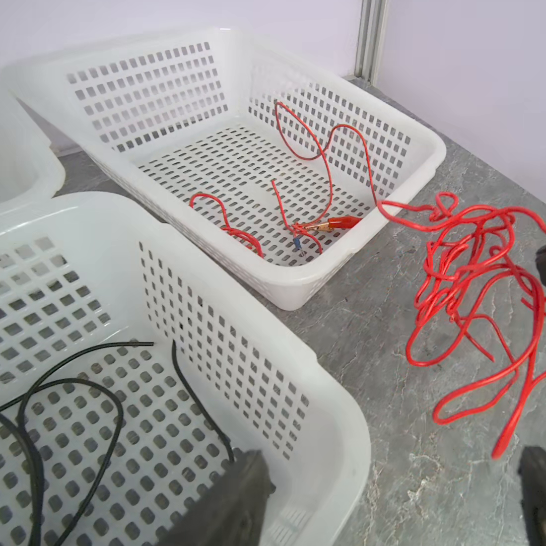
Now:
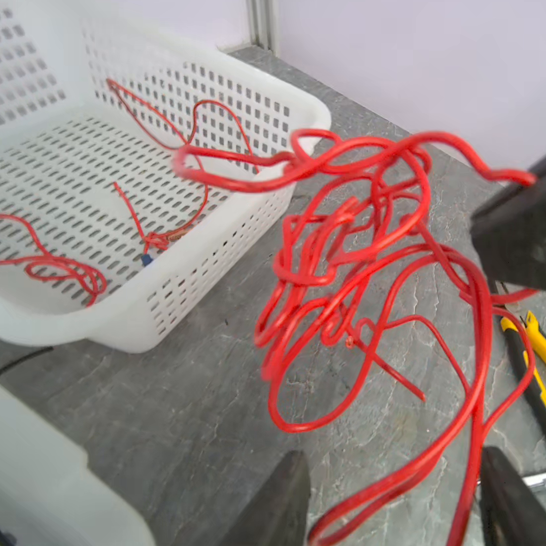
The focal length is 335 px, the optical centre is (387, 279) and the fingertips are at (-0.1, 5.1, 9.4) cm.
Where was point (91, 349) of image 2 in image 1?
[262, 301]
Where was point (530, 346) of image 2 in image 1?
out of view
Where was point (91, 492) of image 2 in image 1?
[324, 378]
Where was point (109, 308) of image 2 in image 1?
[300, 274]
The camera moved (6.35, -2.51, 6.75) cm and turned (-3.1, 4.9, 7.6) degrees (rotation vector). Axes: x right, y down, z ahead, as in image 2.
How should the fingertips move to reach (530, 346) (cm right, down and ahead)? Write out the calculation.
Same point in image 1: out of view, so can't triangulate
Depth by eye: about 29.7 cm
Right of the camera: about 12.6 cm
Down from the camera: about 5.6 cm
From the fingertips = (right, down, depth) - fingertips = (12.6, 5.6, 29.7) - (-0.1, 5.1, 9.4) = (12.7, 0.5, 20.3) cm
Between the fingers? no
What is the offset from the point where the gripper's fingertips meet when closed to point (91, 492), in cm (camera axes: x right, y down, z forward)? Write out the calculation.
Same point in image 1: (324, 378)
Lens distortion: small
Corrected for the turn = (324, 378) rotated by (3.1, -4.9, -7.6) degrees = (308, 370)
Disparity in x = 308 - 91 = 217 px
Pixels from centre = 308 - 387 = -79 px
Depth = (focal length * move right - pixels from centre * move ahead) / disparity = (335 * 6.35 - (-79) * 6.75) / 217 = (2127.25 - (-533.25)) / 217 = 2660.5 / 217 = 12.3 cm
Right of the camera: about -10.9 cm
Down from the camera: about 7.3 cm
From the fingertips = (right, down, depth) - fingertips = (-10.9, 7.3, 12.3) - (-0.1, 5.1, 9.4) = (-10.8, 2.2, 2.9) cm
Between the fingers? no
